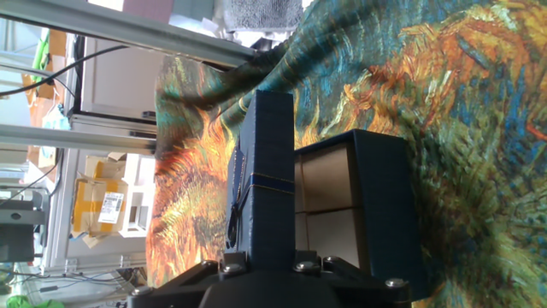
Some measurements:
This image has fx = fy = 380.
(1) Range to the surface at column 79, row 130?
Solution: 171.0 centimetres
(2) In terms of distance from the camera, does the surface at column 444, row 163 exceed the surface at column 276, row 78? (yes/no)
Solution: no
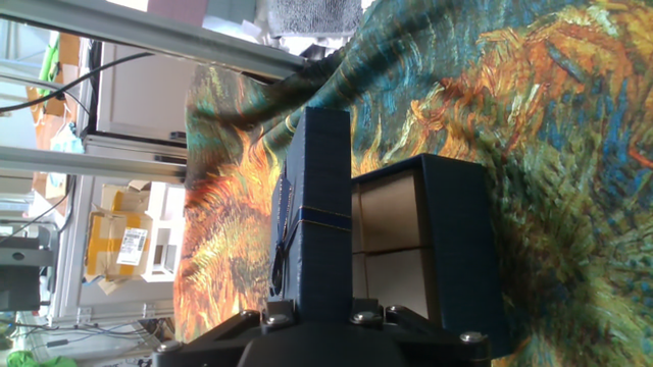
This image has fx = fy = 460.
(3) Range to the surface at column 190, row 199?
Solution: 73.7 centimetres
(4) In terms of distance from the camera, does the surface at column 406, row 162 exceed the surface at column 599, row 257? (yes/no)
Solution: yes
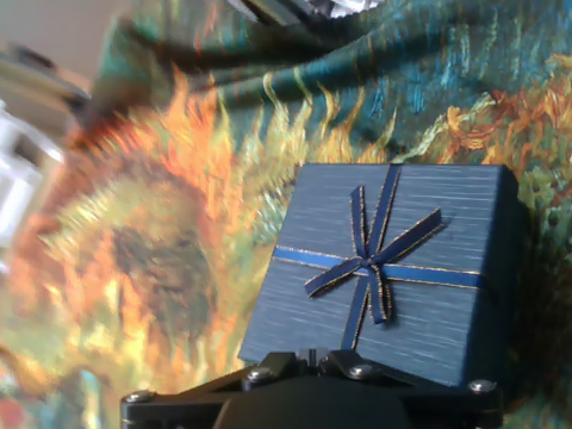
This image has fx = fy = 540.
(5) Range to the surface at column 16, row 48?
Solution: 167.6 centimetres
(6) In terms of distance from the camera, does the surface at column 460, row 187 exceed the surface at column 517, row 74? (yes/no)
Solution: no
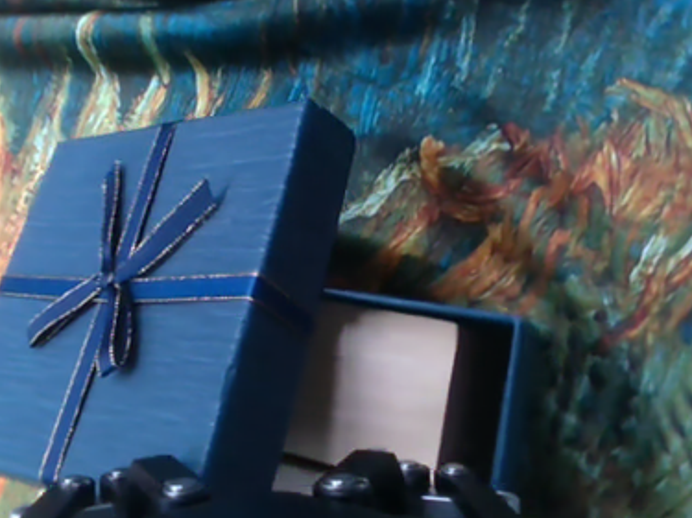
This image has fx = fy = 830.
(7) Range to the surface at column 183, row 168?
Solution: 31.8 centimetres
(8) In terms of distance from the camera, does the surface at column 325, row 432 exceed the surface at column 445, row 133? (yes/no)
Solution: no
